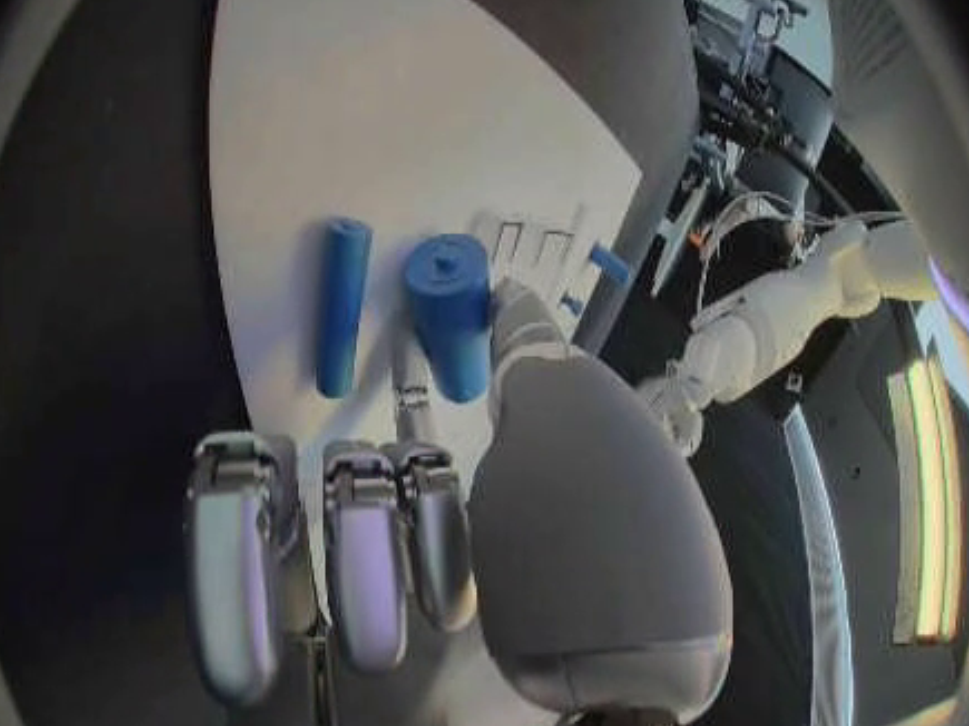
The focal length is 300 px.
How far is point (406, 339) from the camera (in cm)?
14.1
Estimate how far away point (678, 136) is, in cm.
33.5
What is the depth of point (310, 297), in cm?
9.0
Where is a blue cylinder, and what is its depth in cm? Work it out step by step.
Position in the image: (346, 250)
Edges: (328, 394), (350, 220)
Apparent span = √((350 - 328)² + (394 - 220)²) = 175 px
Actual span ≈ 4.9 cm
Depth = focal length · actual span / apparent span = 300 · 4.9 / 175 = 8.4 cm
